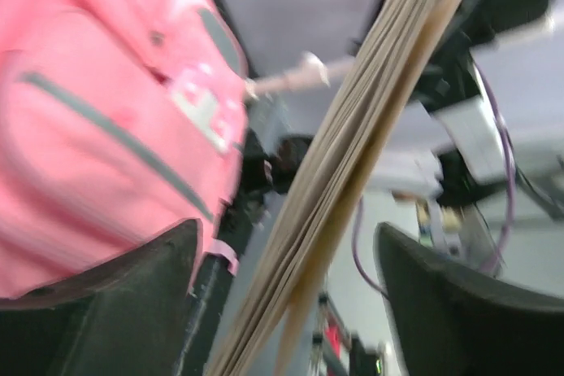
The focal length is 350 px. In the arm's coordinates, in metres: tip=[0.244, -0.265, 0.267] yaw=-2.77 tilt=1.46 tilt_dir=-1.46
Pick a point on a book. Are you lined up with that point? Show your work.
Book: at (343, 172)
Where the gripper would land, going straight down: (20, 257)
Offset right in the image ~ -0.028 m (measured parallel to the ground, though from here the point appears right of the landing spot)
Offset up in the image ~ 0.007 m
Image right, in the arm's axes = (cos(yaw), sin(yaw)) = (cos(-2.77), sin(-2.77)) = (-0.932, -0.363)
Image up, in the arm's axes = (-sin(yaw), cos(yaw)) = (0.363, -0.932)
Move = offset right * image right + offset up * image up = -0.028 * (-0.932, -0.363) + 0.007 * (0.363, -0.932) = (0.029, 0.004) m
New position = tip + move = (0.244, -0.265) + (0.029, 0.004) = (0.273, -0.261) m
Distance to move = sqrt(0.029**2 + 0.004**2) = 0.029 m
Lined up (within 0.02 m)? 0.029 >= 0.02, so no
